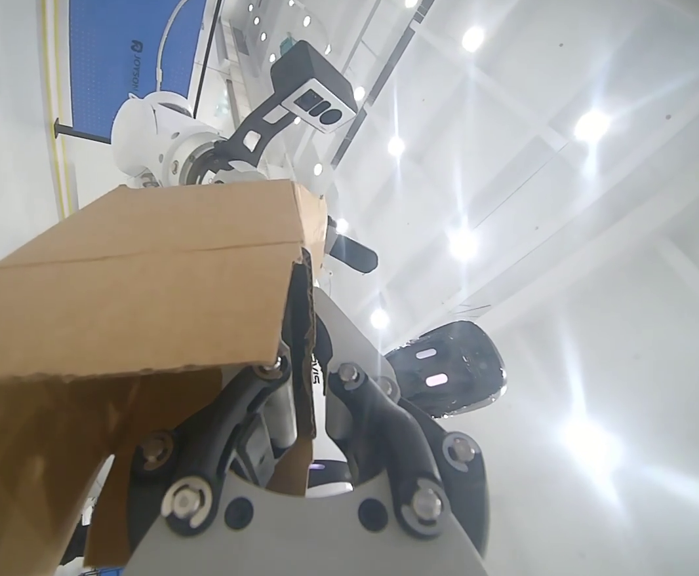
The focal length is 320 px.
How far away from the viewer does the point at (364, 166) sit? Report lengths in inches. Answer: 219.7 in.
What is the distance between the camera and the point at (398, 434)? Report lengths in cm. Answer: 7.4 cm.
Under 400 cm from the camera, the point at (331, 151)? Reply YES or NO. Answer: NO.
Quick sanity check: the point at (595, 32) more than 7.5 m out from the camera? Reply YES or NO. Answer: NO.
